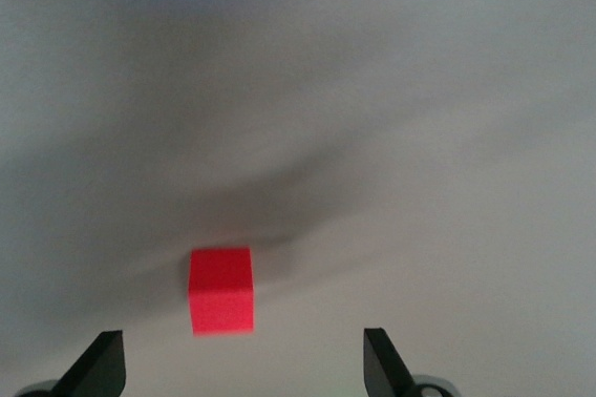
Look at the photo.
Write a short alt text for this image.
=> A red block on a pale surface, seen from above a robot gripper.
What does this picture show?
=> A red block sits on a plain pale grey surface streaked with soft shadows, with two black gripper fingers reaching in from the bottom edge.
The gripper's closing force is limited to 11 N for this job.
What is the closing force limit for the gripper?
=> 11 N
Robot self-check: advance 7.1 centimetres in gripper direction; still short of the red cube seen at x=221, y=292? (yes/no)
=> no
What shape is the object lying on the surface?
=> Cube-like block
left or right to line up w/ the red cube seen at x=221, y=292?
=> left
